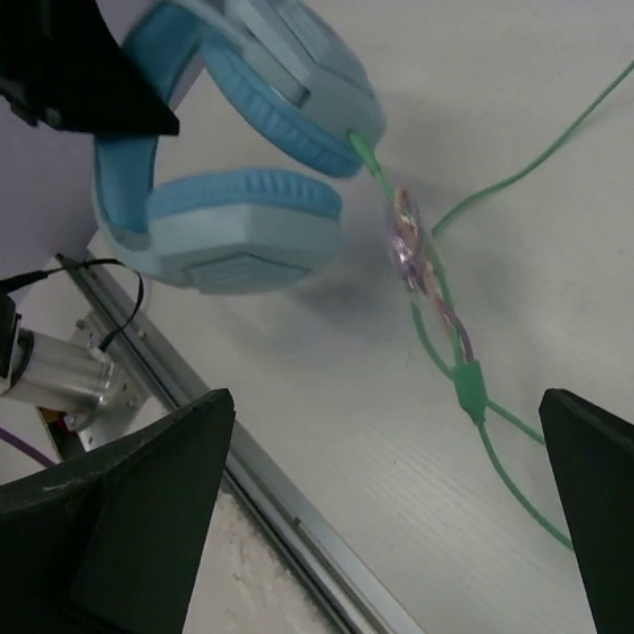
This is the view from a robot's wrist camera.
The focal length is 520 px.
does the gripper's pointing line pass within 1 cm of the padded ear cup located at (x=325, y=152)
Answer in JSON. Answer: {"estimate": false}
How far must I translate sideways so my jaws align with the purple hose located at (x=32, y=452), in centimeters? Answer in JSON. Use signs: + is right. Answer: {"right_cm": -28.0}
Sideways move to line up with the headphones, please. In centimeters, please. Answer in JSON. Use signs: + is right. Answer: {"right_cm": -6.9}
